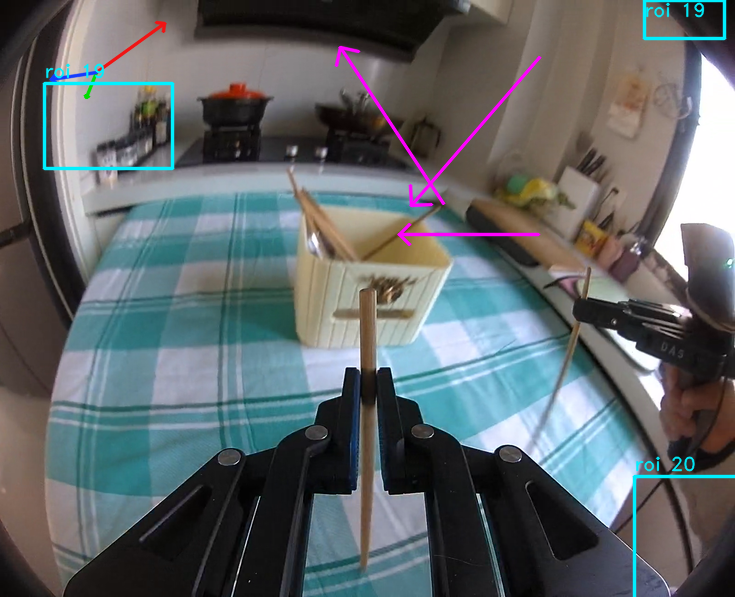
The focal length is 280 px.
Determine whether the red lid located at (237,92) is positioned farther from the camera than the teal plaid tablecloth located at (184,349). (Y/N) Y
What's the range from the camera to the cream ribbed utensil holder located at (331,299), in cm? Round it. That's 28 centimeters.
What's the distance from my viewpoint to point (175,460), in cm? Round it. Roughly 19 centimeters from the viewpoint.
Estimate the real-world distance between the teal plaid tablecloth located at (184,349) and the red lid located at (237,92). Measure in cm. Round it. ~78 centimeters
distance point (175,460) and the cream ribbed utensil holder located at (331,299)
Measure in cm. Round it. They're about 23 centimeters apart.
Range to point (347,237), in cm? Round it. Approximately 37 centimeters.
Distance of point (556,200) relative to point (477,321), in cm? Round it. Estimated: 73 centimeters.
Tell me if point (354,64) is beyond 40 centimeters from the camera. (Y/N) Y
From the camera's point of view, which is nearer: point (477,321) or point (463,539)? That would be point (463,539).
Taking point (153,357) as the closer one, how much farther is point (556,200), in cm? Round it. My estimate is 54 centimeters.
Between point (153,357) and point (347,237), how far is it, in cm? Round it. Somewhere around 29 centimeters.
